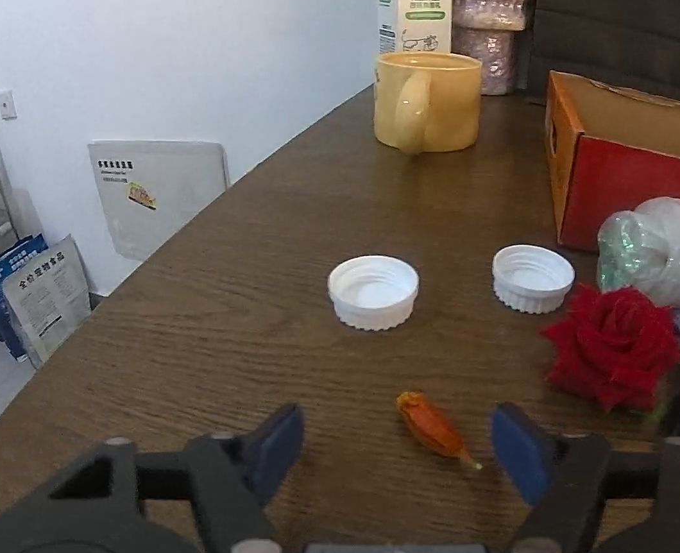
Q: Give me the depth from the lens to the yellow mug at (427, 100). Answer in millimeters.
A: Approx. 346 mm.
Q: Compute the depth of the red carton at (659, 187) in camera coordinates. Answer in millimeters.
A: Approx. 222 mm.
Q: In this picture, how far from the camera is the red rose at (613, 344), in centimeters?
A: Approx. 16.1 cm.
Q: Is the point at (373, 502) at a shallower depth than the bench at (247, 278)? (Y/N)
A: Y.
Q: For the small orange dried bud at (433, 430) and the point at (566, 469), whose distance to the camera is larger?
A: The small orange dried bud at (433, 430).
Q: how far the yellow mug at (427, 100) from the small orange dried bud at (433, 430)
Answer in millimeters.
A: Approx. 268 mm.
